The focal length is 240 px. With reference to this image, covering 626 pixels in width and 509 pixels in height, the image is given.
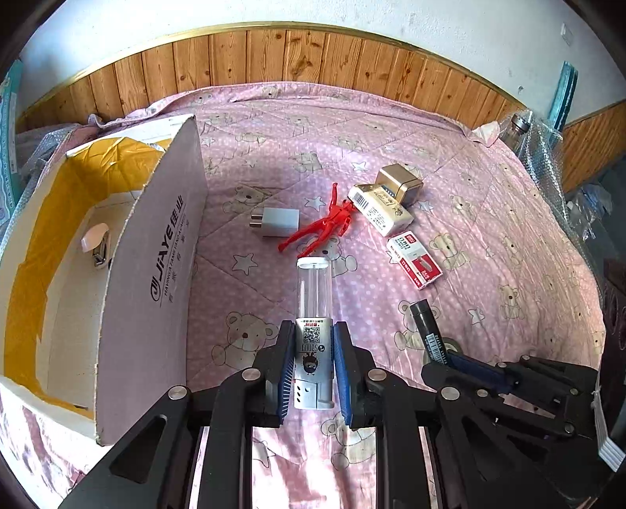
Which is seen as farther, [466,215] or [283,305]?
[466,215]

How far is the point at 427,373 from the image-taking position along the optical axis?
133 millimetres

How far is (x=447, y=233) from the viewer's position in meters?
0.320

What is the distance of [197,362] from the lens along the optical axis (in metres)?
0.187

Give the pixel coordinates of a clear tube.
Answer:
[313,314]

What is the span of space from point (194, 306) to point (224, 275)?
4.7 centimetres

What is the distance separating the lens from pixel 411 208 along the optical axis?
34.1cm

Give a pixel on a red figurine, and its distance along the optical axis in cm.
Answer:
(321,231), 29.0 cm

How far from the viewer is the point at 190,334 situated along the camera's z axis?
20.1cm

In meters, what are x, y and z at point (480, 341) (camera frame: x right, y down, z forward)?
(0.200, 0.101, 0.224)

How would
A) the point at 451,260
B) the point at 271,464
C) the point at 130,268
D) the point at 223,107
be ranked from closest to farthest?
the point at 130,268 → the point at 271,464 → the point at 451,260 → the point at 223,107

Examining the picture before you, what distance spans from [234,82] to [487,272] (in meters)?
0.670

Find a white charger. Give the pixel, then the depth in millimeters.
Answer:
[276, 224], 267 millimeters

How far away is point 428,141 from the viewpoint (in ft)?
1.674

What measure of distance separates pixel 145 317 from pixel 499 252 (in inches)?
18.27

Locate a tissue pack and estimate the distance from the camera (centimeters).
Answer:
(380, 209), 28.1 centimeters

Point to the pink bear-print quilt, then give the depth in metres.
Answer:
(491,219), 0.363 metres

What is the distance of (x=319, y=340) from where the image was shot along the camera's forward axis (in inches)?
4.45

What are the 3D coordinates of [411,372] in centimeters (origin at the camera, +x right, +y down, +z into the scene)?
(9.6, 11.4, 20.1)

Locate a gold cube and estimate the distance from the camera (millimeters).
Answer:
(400, 183), 301 millimeters

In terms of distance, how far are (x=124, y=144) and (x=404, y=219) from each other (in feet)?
1.238

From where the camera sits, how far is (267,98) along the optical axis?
0.508m

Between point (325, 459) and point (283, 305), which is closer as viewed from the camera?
point (325, 459)
